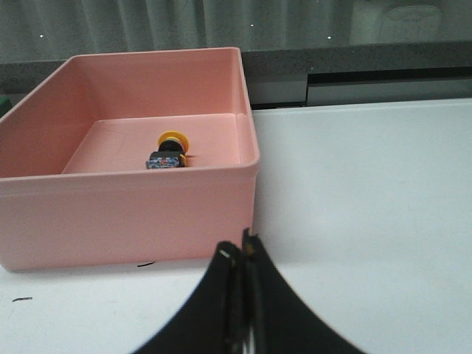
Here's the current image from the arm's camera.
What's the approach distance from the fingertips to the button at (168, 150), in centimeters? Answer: Approximately 31.3 cm
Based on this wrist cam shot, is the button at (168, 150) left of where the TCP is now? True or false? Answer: True
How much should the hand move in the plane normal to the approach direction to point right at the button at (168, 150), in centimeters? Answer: 8.3 cm left / 6.0 cm down
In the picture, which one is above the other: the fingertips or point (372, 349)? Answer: The fingertips
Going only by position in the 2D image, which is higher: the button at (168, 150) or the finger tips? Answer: The button at (168, 150)
